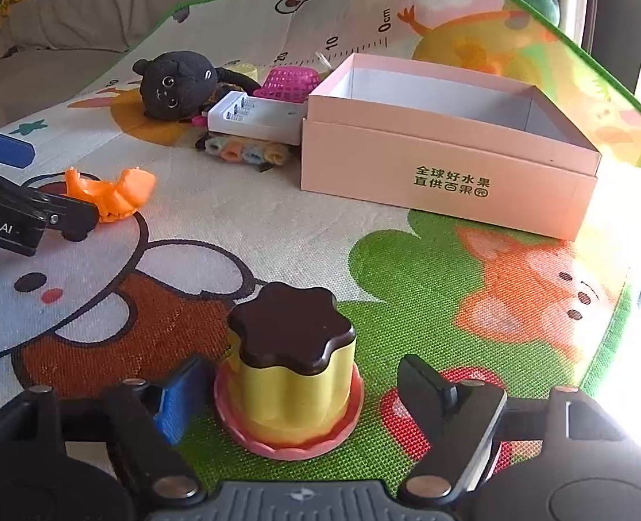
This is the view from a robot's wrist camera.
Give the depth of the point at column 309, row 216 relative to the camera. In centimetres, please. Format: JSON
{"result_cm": 26.6}
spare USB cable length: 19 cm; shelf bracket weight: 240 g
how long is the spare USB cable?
The spare USB cable is 19 cm long.
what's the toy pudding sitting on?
It's sitting on a pink plate with a scalloped edge.
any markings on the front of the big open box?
Yes, it has two lines of dark green Chinese characters printed on it.
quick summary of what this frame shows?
A gripper is reaching around a toy pudding on a colorful cartoon mat, with an open pink box, a black plush and other small items behind it.
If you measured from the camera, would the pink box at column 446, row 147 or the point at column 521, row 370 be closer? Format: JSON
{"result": "point at column 521, row 370"}
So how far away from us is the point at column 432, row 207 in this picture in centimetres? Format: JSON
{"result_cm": 27.6}
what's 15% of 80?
15% of 80 is 12.
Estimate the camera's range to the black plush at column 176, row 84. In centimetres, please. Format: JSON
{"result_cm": 36.3}
